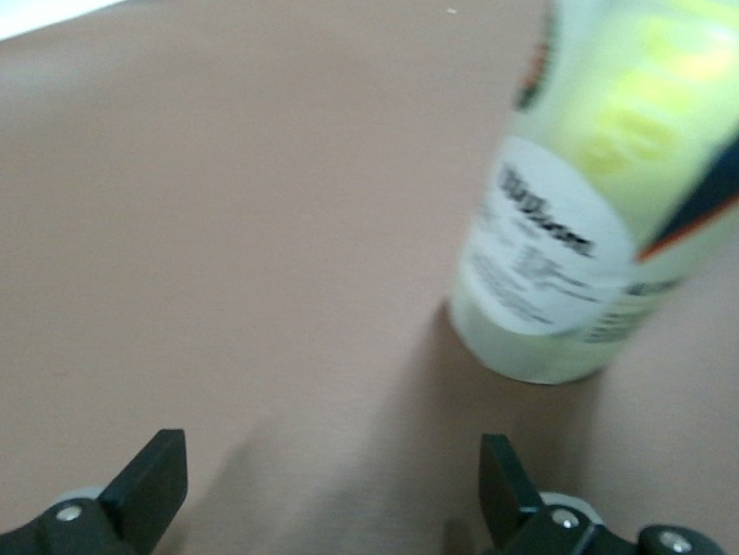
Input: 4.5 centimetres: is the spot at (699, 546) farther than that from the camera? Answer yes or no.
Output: yes
